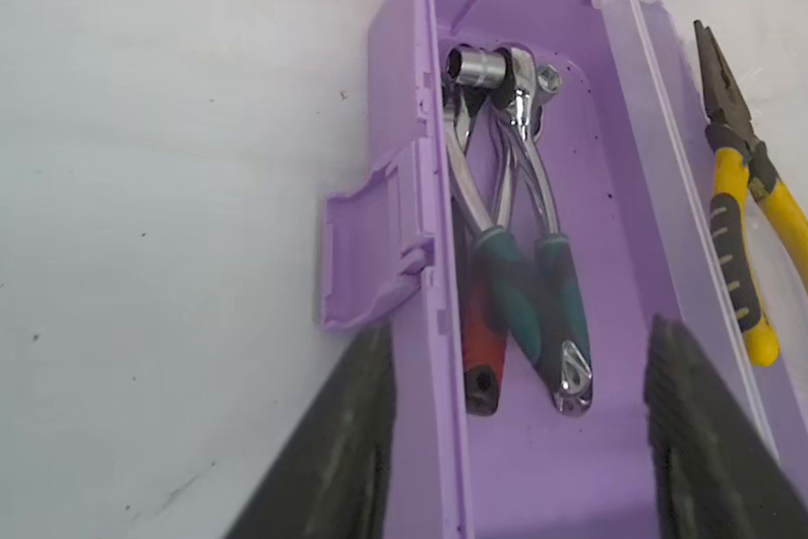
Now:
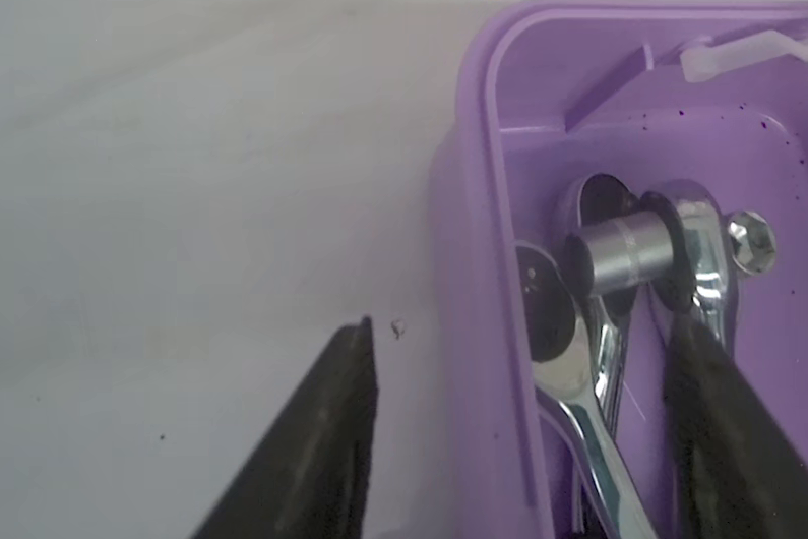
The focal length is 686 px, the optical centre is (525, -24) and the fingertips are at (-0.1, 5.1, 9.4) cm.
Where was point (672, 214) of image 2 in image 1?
[508, 53]
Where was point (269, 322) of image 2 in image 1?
[274, 70]
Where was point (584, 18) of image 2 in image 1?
out of view
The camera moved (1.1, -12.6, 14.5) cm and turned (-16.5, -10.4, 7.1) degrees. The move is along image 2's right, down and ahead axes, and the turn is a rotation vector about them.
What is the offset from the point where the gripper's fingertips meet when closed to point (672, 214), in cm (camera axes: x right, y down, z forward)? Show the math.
Match in image 1: (508, 53)
Lens distortion: small
Without the rotation = (508, 53) rotated by (16.5, 10.4, -7.1) degrees = (632, -153)
Parallax in y = -153 − 214 = -367 px
Pixels from centre = -153 − (-24) = -129 px
Depth = (focal length × move down − pixels from centre × move ahead) ÷ parallax = (686 × (-12.6) − (-129) × 14.5) ÷ (-367) = (-8643.6 − (-1870.5)) ÷ (-367) = -6773.1 ÷ (-367) = 18.5 cm
Right of the camera ≈ 3.9 cm
Down from the camera ≈ 6.0 cm
Offset = (right, down, depth) − fingertips = (3.9, 6.0, 18.5) − (-0.1, 5.1, 9.4) = (4.0, 0.9, 9.1) cm
Between the fingers? no
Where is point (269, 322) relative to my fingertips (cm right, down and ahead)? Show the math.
Match in image 1: (274, 70)
Lens distortion: small
Without the rotation = (274, 70) rotated by (16.5, 10.4, -7.1) degrees = (409, -107)
Parallax in y = -107 − 322 = -429 px
Pixels from centre = -107 − (-24) = -83 px
Depth = (focal length × move down − pixels from centre × move ahead) ÷ parallax = (686 × (-12.6) − (-83) × 14.5) ÷ (-429) = (-8643.6 − (-1203.5)) ÷ (-429) = -7440.1 ÷ (-429) = 17.3 cm
Right of the camera ≈ -6.5 cm
Down from the camera ≈ 8.2 cm
Offset = (right, down, depth) − fingertips = (-6.5, 8.2, 17.3) − (-0.1, 5.1, 9.4) = (-6.4, 3.1, 7.9) cm
Between the fingers? no
